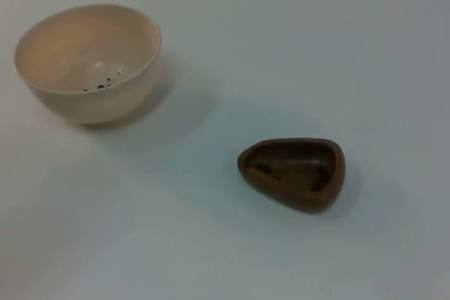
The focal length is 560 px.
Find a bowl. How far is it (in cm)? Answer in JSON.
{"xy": [88, 59], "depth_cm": 62.5}
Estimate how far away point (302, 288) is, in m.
0.445
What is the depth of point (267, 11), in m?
0.702
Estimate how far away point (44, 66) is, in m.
0.591
